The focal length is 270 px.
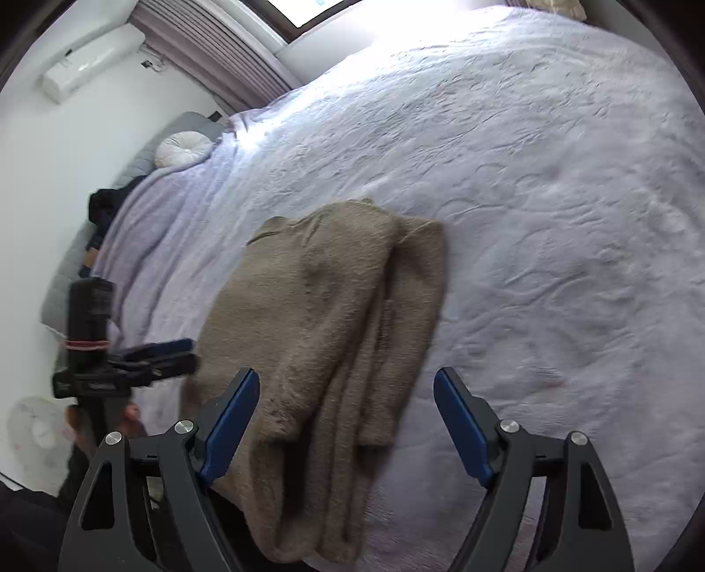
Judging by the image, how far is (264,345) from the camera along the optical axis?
188 millimetres

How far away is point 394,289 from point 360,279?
0.03 m

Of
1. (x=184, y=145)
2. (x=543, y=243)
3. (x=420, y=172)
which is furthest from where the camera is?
(x=184, y=145)

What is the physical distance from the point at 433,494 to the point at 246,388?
0.352ft

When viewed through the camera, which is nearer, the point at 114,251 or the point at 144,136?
the point at 114,251

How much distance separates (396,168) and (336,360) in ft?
0.75

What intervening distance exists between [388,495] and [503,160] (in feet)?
0.86

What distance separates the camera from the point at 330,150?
1.373 feet

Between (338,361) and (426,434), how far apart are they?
2.54 inches

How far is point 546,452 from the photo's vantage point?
2.13 inches

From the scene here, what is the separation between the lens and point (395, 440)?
0.14 metres

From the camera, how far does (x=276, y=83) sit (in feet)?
5.14

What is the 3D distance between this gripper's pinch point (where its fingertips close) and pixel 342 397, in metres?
0.02

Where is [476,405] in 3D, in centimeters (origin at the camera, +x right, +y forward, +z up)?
(4.5, 8.0, -3.6)

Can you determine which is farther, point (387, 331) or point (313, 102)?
point (313, 102)

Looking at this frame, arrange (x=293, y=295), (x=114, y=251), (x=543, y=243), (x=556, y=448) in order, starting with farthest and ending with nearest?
(x=114, y=251) → (x=293, y=295) → (x=543, y=243) → (x=556, y=448)

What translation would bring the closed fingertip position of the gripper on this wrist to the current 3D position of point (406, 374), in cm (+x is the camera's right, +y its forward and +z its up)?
(3.3, 1.8, -0.6)

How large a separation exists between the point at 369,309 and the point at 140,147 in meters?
1.99

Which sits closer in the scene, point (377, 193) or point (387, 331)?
point (387, 331)

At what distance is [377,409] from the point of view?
14.2 centimetres

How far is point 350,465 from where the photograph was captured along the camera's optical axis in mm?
128

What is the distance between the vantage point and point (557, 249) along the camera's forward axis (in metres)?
0.12

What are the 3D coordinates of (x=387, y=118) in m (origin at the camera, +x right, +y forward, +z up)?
(0.068, 0.361, 0.290)

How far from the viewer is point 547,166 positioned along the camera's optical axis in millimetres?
149

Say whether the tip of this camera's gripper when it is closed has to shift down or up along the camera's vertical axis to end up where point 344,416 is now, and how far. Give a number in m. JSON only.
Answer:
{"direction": "down", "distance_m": 0.027}

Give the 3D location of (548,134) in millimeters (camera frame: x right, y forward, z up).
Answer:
(184, 160, 150)

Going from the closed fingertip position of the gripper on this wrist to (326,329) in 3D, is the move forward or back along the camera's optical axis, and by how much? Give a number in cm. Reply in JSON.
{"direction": "forward", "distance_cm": 2.6}
